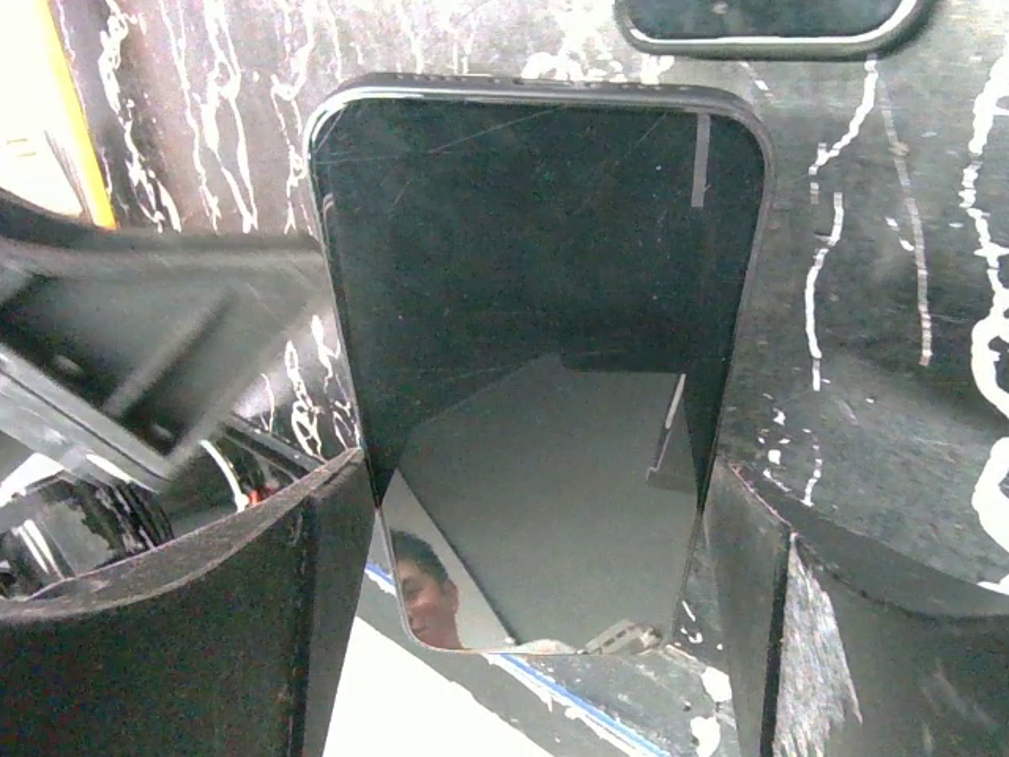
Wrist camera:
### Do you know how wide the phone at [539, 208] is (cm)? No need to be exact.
7cm.

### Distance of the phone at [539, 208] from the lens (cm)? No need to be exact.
11cm.

